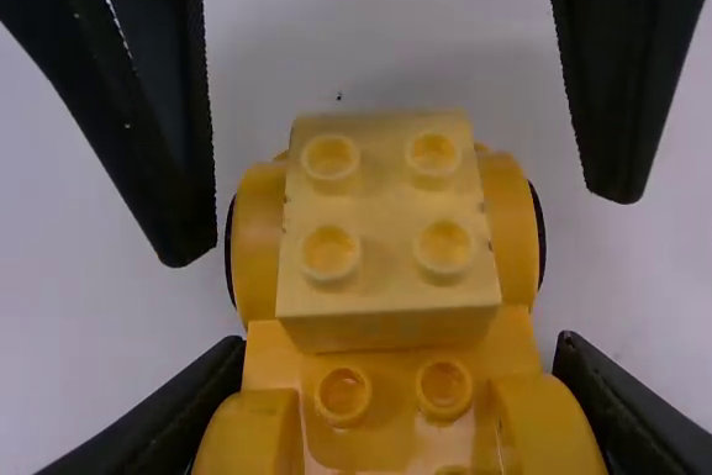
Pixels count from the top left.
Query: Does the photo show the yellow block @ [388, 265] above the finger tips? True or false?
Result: true
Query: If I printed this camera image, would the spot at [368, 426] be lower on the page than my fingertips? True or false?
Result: true
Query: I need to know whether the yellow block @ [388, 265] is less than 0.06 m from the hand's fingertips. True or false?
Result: true
